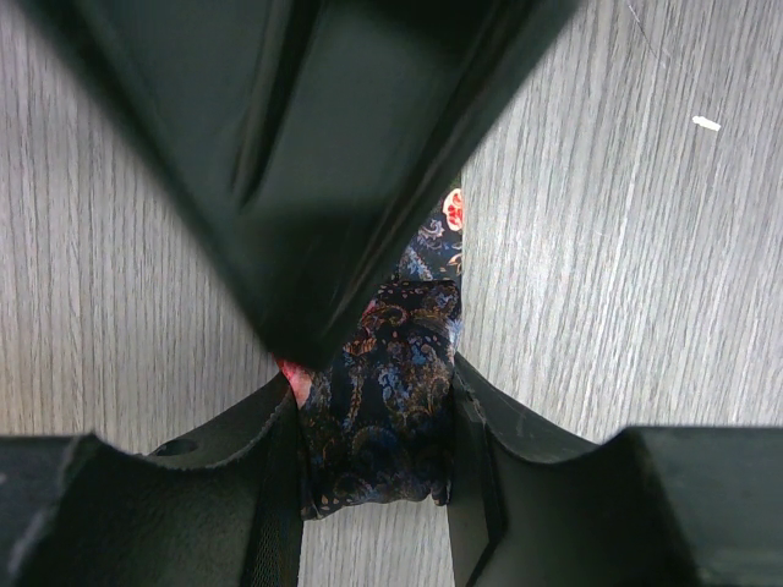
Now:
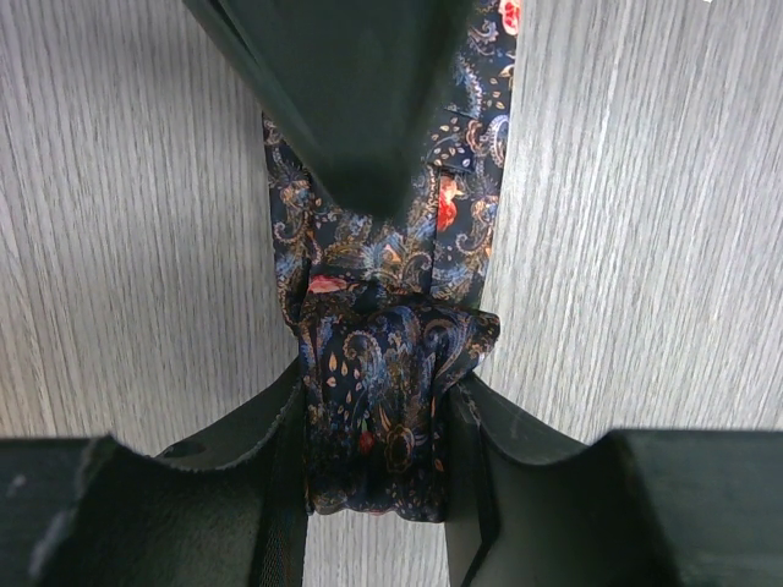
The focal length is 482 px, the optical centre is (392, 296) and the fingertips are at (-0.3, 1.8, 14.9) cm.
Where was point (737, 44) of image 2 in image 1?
[744, 167]
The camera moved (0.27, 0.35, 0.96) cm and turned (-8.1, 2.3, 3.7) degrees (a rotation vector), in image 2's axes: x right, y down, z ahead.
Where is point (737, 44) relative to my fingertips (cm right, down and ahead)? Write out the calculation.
In image 1: (744, 167)
Lens distortion: small
Without the rotation = (744, 167) rotated by (8.1, -2.3, -3.7) degrees = (721, 73)
Disparity in y = 73 - 44 = 29 px
Pixels from centre = 73 - 296 = -223 px
Depth = (focal length * move down - pixels from centre * move ahead) / disparity = (482 * 0.35 - (-223) * 0.96) / 29 = (168.7 - (-214.08)) / 29 = 382.78 / 29 = 13.2 cm
Right of the camera ~ 9.6 cm
Down from the camera ~ -7.0 cm
Offset = (right, down, depth) - fingertips = (9.6, -7.0, 13.2) - (-0.3, 1.8, 14.9) = (9.9, -8.8, -1.7) cm
Between the fingers? no
